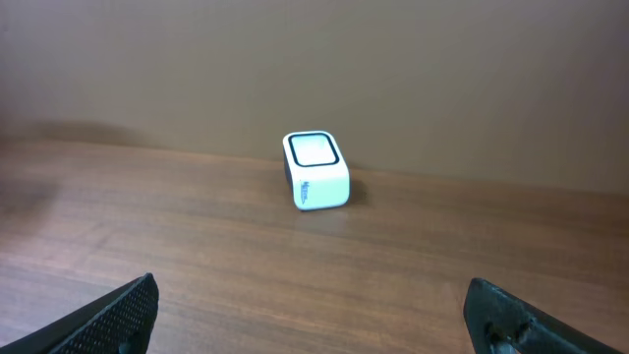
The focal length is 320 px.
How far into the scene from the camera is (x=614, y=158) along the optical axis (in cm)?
52.2

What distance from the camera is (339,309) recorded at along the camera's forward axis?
32.3 centimetres

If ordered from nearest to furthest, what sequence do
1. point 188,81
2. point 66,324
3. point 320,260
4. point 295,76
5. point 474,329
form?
point 66,324 → point 474,329 → point 320,260 → point 295,76 → point 188,81

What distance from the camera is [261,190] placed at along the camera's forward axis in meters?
0.558

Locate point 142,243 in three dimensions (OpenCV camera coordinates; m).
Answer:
(-0.224, 0.089, 0.421)

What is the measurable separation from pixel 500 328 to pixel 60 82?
93.0 centimetres

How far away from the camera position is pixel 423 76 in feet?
1.759

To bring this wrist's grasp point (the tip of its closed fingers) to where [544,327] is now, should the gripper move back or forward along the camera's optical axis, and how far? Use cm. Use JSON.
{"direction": "back", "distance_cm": 3.0}

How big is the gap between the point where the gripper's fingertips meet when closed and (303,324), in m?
0.238

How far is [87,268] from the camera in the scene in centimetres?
37.4

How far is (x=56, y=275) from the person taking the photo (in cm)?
36.3

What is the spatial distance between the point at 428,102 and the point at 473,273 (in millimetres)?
303

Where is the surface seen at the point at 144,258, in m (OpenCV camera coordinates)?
(-0.207, 0.102, 0.394)

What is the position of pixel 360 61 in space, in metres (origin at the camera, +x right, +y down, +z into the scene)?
(0.084, -0.198, 0.550)

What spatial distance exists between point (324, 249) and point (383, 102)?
29.8 cm

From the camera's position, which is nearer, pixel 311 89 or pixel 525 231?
pixel 525 231

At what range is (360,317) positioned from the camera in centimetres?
31.4

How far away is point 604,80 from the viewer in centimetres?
47.8

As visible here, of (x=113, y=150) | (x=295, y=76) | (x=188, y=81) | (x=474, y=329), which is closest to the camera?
(x=474, y=329)

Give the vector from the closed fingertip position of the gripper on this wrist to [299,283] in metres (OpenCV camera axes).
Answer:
(-0.013, 0.085, 0.261)

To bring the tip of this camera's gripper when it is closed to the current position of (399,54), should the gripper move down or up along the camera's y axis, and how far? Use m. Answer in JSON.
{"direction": "up", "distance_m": 0.238}

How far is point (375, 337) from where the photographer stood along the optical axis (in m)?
0.293

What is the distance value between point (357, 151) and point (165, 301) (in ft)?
1.379

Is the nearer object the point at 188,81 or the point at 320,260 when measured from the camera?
the point at 320,260

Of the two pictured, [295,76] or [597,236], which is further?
[295,76]

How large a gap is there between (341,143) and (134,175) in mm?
406

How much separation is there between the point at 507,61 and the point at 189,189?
566 mm
